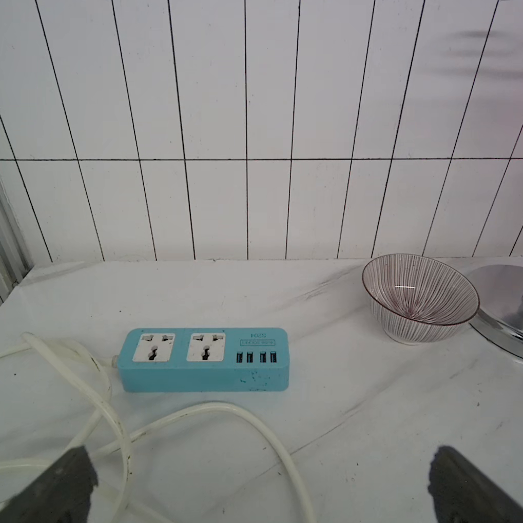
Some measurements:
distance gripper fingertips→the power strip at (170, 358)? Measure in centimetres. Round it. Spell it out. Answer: twenty-three centimetres
